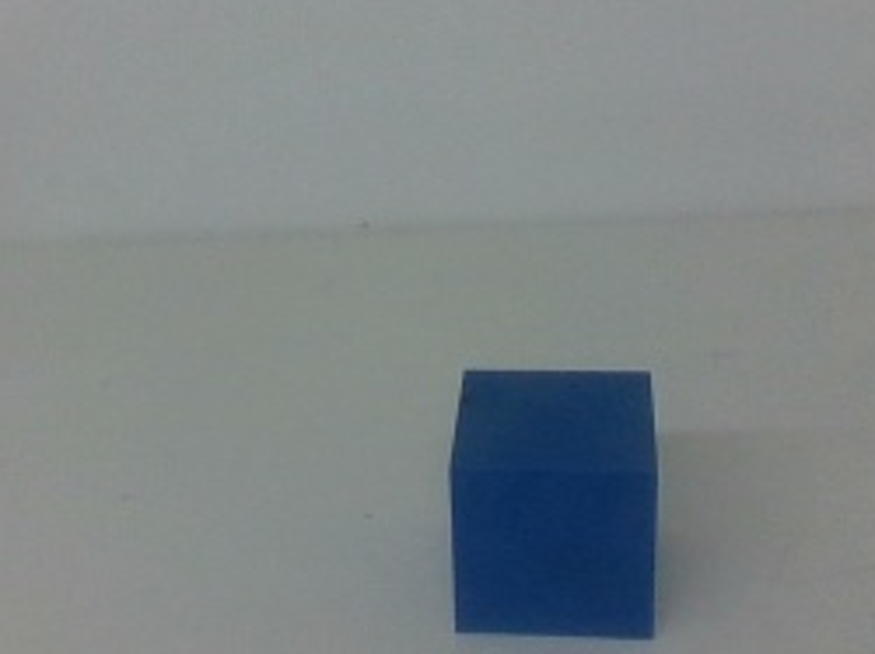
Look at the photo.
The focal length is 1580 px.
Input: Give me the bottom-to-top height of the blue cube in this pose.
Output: 0.054 m
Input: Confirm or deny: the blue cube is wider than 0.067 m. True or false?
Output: False
